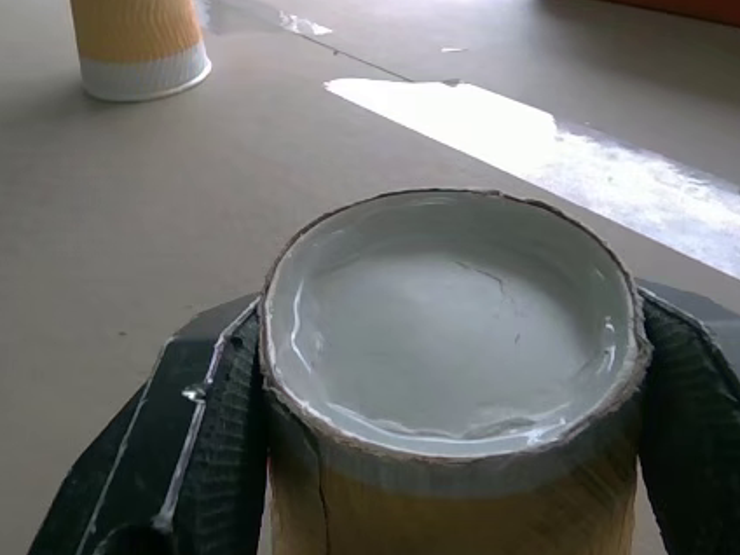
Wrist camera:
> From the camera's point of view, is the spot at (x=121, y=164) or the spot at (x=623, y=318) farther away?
The spot at (x=121, y=164).
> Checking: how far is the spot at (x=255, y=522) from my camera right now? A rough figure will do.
Approximately 85 mm.
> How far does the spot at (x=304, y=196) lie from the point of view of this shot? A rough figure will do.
Approximately 259 mm.
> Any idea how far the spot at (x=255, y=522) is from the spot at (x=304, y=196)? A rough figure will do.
Approximately 185 mm.
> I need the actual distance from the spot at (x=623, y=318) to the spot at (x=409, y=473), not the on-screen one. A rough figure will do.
Approximately 34 mm.
